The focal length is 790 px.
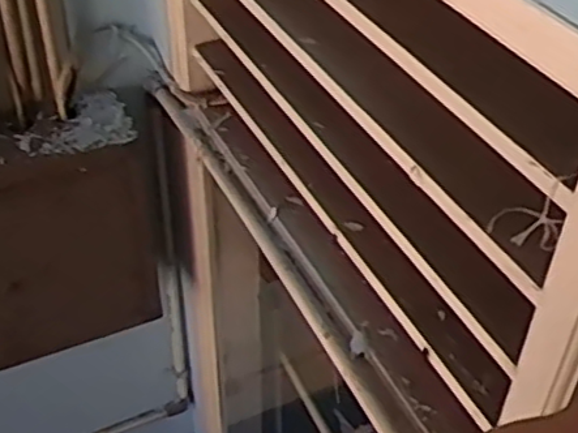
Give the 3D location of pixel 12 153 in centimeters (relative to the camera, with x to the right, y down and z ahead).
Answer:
(-40.2, -9.2, 113.6)

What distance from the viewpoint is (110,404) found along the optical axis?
1.73 meters

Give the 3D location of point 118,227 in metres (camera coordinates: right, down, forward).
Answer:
(-0.256, 0.017, 1.176)

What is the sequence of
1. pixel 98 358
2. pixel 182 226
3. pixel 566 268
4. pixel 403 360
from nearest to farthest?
1. pixel 566 268
2. pixel 403 360
3. pixel 182 226
4. pixel 98 358

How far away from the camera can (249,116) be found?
1106mm

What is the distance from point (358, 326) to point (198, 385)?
1.03 meters

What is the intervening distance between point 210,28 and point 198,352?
828mm

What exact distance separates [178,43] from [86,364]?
2.485ft

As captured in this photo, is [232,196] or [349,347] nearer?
[349,347]

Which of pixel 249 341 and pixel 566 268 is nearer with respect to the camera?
pixel 566 268

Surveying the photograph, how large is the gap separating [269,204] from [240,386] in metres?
0.97

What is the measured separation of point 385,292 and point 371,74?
1.491ft

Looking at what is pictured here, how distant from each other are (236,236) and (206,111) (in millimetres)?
390

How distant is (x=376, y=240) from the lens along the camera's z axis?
2.760 feet

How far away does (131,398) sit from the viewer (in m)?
1.74

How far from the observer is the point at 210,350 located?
1.75 meters

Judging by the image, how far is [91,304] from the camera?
129.1 centimetres

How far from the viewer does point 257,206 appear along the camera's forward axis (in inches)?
40.65

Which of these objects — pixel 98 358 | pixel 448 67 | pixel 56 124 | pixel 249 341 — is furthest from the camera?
pixel 249 341

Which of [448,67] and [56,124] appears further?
[56,124]

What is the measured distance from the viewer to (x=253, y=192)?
1.04 m

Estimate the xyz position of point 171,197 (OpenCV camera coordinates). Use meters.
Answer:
(-0.210, -0.034, 1.408)

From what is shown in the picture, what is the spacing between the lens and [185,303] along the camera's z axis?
160.2cm
